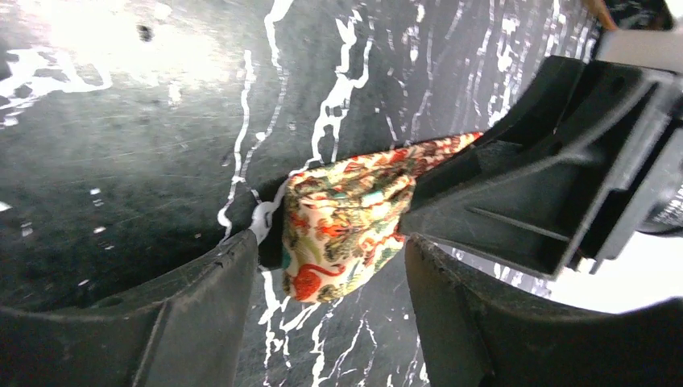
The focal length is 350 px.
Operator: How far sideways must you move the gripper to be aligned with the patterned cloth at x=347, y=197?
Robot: From here, 0.8 cm to the right.
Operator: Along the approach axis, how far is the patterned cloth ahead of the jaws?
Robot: Roughly 1.8 cm.
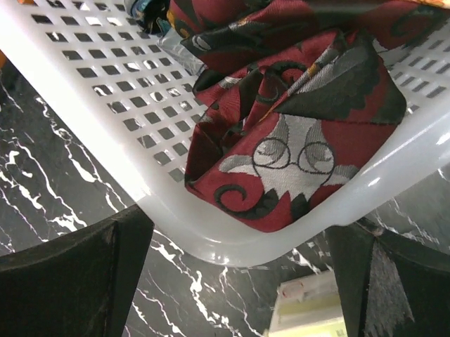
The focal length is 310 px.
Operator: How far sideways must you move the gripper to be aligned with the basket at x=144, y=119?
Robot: From here, 4.2 cm to the left.
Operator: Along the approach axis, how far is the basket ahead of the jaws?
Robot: Roughly 2.7 cm.
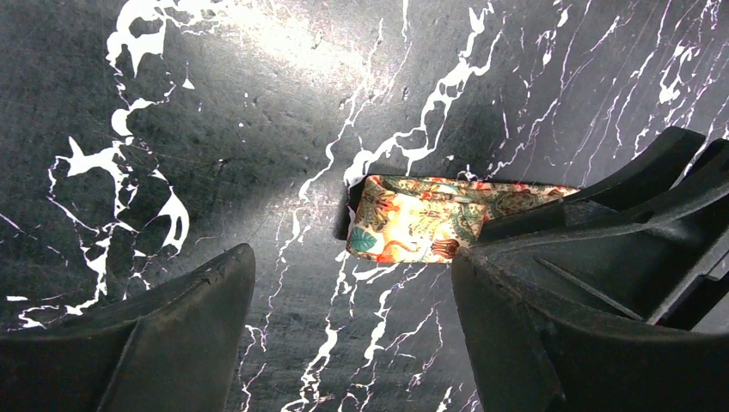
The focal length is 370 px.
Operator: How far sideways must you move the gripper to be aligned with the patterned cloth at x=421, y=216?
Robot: From here, 3.4 cm to the right.
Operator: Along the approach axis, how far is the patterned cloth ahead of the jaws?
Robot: Roughly 3.4 cm.
